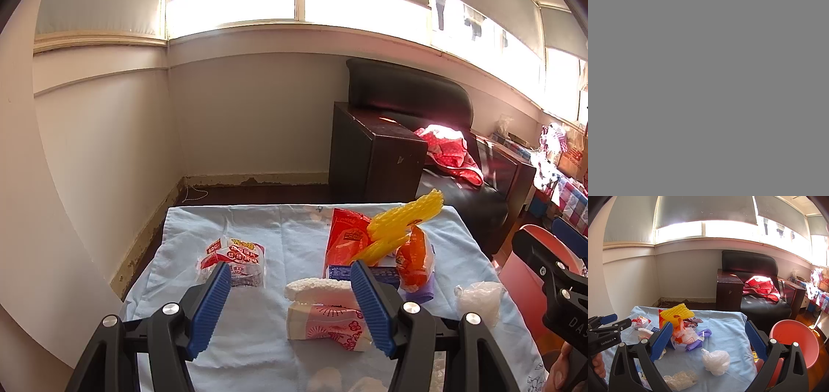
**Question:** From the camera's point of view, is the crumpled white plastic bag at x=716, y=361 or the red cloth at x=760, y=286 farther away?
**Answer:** The red cloth is the farther one.

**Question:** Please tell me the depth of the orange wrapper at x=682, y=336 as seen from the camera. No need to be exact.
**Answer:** 203 mm or so.

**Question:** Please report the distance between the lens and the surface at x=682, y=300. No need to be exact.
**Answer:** About 1491 mm from the camera.

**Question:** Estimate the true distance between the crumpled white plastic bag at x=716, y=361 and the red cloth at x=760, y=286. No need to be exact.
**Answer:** Around 891 mm, point to point.

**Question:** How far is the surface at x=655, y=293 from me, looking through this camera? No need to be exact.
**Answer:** 1307 mm, roughly.

